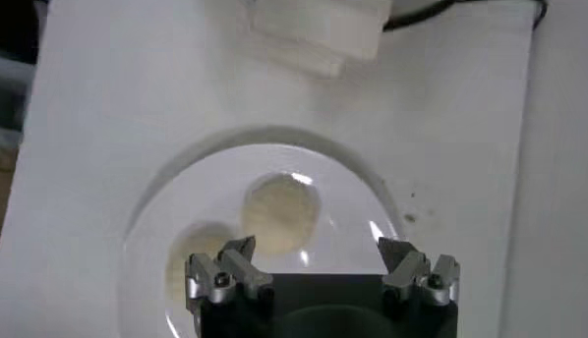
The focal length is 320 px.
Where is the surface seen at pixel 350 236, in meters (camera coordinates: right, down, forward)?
(0.064, 0.076, 0.364)

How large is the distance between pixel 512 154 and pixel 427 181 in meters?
0.12

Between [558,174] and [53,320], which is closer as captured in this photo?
[53,320]

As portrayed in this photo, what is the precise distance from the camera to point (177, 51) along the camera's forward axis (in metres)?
0.35

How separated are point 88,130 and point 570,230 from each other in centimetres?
56.6

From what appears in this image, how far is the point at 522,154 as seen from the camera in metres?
0.40

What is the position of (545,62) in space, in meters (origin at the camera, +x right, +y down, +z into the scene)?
(0.333, -0.141, 0.414)

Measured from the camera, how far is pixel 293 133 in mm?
361

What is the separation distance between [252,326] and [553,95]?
1.563 ft

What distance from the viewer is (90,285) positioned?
0.33 metres

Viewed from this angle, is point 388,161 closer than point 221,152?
No

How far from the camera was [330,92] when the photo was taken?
36.9cm

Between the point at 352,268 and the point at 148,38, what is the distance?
33.5 centimetres

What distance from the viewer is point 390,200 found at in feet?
1.23

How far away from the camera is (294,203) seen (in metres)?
0.35

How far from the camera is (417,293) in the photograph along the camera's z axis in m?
0.15
